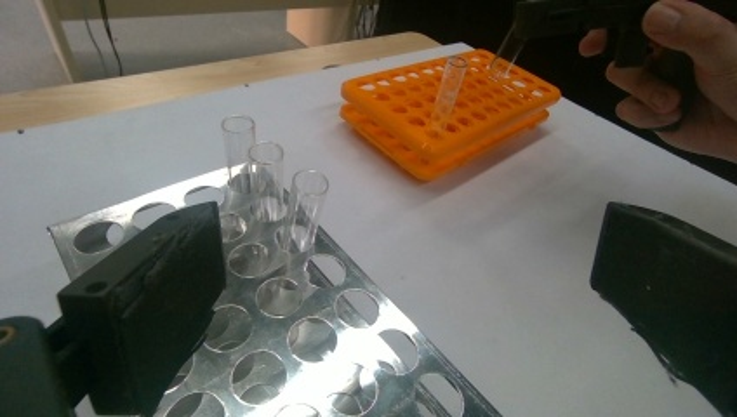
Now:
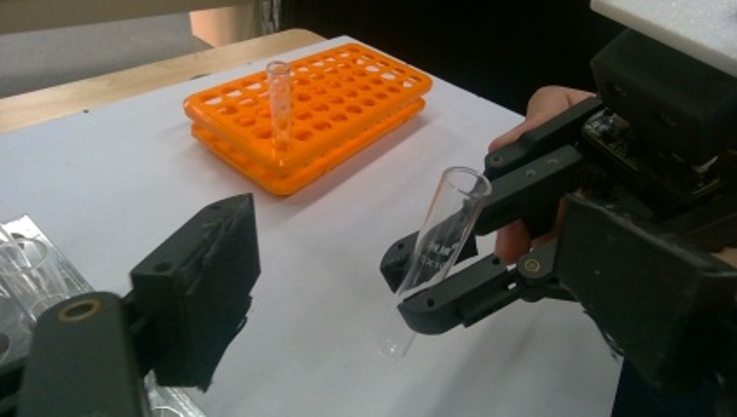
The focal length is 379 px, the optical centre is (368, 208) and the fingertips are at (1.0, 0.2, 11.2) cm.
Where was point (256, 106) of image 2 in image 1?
[404, 96]
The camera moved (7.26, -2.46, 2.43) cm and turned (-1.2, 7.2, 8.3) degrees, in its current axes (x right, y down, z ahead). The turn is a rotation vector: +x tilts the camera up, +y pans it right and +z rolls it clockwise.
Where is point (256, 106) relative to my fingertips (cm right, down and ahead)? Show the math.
Match in image 1: (404, 96)
Lens distortion: small
Corrected for the turn = (404, 96) rotated by (1.2, -7.2, -8.3) degrees = (339, 87)
Shift in x = 339 − 256 = 83 px
Pixels from centre = 339 − 368 = -29 px
Depth = (focal length × move right − pixels from centre × move ahead) / shift = (379 × 7.26 − (-29) × 2.43) / 83 = (2751.54 − (-70.47)) / 83 = 2822.01 / 83 = 34.0 cm
Right of the camera = (x − centre x) × depth / focal length = (256 − 368) × 34.0 / 379 = -10.0 cm
Down from the camera = (y − centre y) × depth / focal length = (106 − 208) × 34.0 / 379 = -9.2 cm
Offset = (right, down, depth) − fingertips = (-10.0, -9.2, 34.0) − (1.0, 0.2, 11.2) = (-11.0, -9.4, 22.8) cm
Would the fingertips close on that exact spot? no
